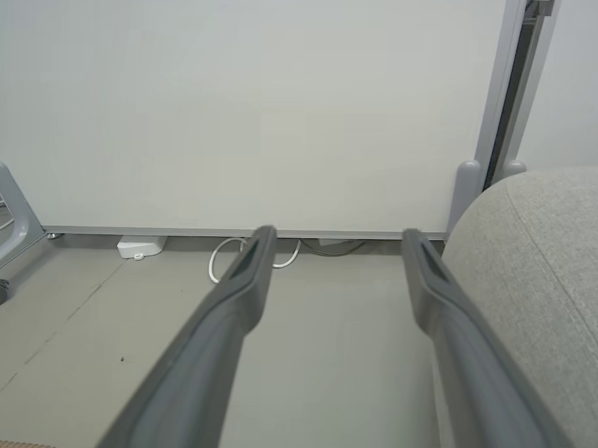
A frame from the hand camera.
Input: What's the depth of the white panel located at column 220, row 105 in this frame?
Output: About 57.2 centimeters
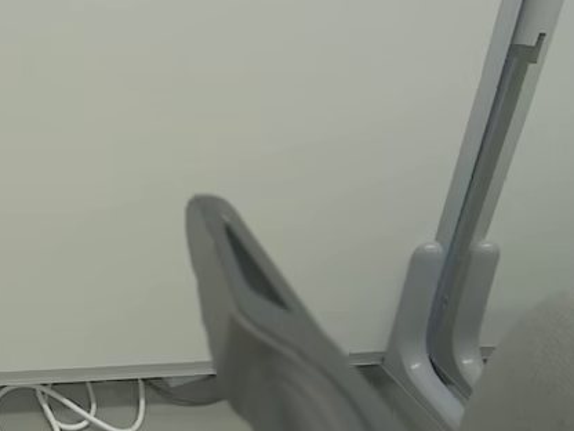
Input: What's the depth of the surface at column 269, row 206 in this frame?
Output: About 81.8 centimeters
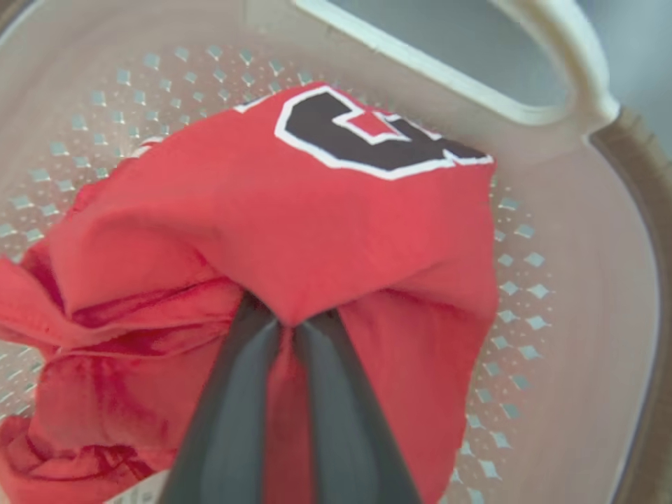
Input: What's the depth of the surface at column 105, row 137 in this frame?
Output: About 14.8 centimeters
